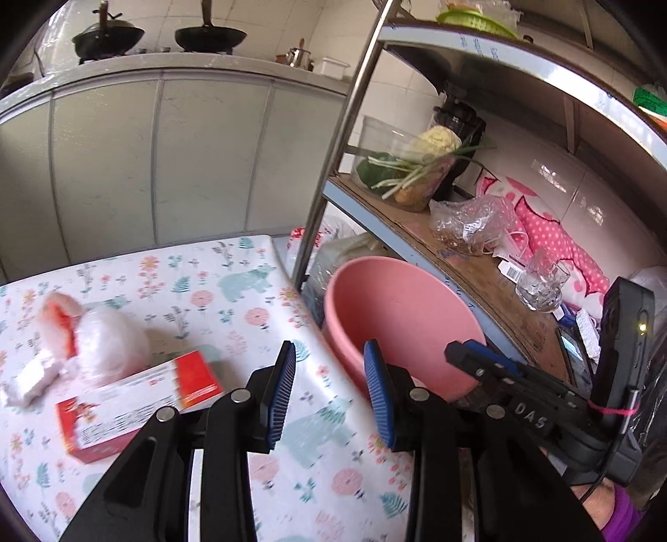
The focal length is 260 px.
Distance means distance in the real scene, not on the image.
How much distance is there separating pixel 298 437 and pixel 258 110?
0.941m

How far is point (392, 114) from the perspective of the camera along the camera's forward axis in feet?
2.588

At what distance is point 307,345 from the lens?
223 millimetres

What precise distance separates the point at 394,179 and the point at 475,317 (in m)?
0.294

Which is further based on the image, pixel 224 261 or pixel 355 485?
pixel 224 261

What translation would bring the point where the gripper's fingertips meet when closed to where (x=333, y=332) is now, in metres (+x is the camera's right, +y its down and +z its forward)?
(0.002, 0.013, 0.114)

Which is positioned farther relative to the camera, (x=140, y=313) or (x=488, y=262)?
(x=488, y=262)

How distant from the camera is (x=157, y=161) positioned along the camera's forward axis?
63.4 centimetres

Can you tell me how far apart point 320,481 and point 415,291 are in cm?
31.5

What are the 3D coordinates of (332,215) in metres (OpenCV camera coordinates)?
(0.003, -0.306, 1.129)

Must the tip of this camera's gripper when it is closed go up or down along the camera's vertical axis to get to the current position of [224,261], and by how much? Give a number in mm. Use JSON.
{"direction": "up", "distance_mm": 60}

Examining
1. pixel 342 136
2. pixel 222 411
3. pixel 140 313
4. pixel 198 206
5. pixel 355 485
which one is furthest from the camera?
pixel 198 206

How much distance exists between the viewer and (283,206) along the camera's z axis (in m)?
1.100

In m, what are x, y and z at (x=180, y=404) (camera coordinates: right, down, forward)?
(-0.099, 0.079, 0.134)

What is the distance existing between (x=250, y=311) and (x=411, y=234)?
0.298 m

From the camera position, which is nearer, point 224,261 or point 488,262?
point 224,261

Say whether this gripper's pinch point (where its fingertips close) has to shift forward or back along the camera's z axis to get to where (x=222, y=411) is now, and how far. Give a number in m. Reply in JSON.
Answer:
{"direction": "back", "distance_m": 0.064}

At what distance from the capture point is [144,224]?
742 mm

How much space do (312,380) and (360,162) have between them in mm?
435

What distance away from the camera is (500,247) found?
17.56 inches

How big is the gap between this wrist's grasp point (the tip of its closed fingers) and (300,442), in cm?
9.1

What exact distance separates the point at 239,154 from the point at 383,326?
78.5cm

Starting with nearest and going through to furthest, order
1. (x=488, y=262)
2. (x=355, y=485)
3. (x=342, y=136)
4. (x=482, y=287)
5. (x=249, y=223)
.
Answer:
(x=355, y=485), (x=482, y=287), (x=488, y=262), (x=342, y=136), (x=249, y=223)

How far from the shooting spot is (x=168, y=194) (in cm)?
73.6

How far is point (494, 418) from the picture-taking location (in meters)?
0.061

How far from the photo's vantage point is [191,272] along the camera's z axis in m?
0.248

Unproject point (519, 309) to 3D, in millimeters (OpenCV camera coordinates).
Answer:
(300, 42, 331)
